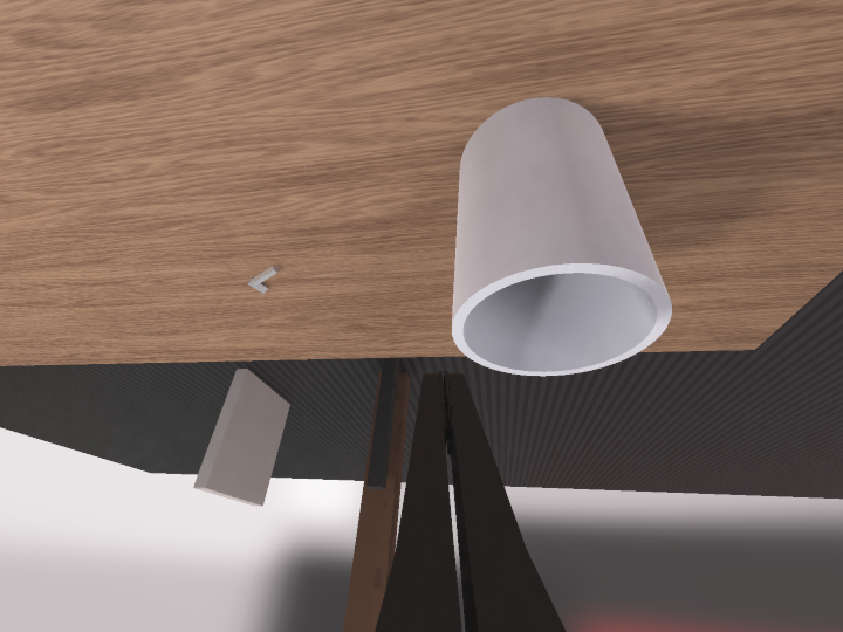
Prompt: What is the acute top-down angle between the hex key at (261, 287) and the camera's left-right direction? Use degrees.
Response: 38

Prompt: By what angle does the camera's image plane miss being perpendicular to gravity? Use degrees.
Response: 56

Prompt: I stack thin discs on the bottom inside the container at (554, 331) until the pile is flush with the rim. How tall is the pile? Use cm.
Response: 10.8

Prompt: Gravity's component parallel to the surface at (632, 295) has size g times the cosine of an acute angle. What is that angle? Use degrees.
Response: 1

